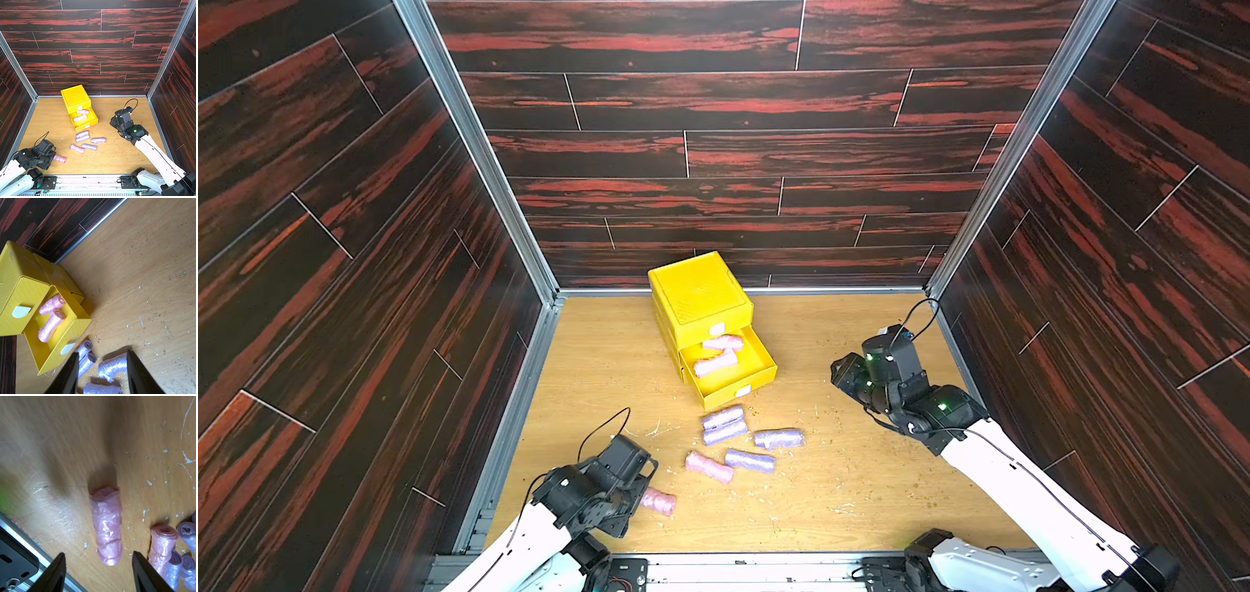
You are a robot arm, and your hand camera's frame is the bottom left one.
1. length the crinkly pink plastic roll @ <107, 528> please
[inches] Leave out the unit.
4.2
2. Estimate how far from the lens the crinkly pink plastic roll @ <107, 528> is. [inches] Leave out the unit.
5.4
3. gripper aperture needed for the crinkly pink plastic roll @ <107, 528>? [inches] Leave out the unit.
1.5
